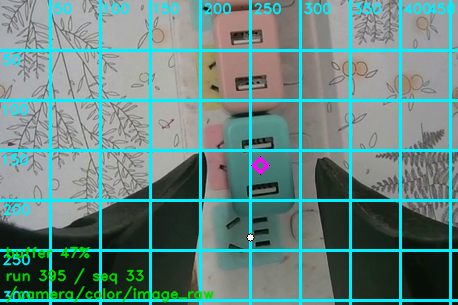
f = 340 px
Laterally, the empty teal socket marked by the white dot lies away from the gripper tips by 0.006 metres to the left.
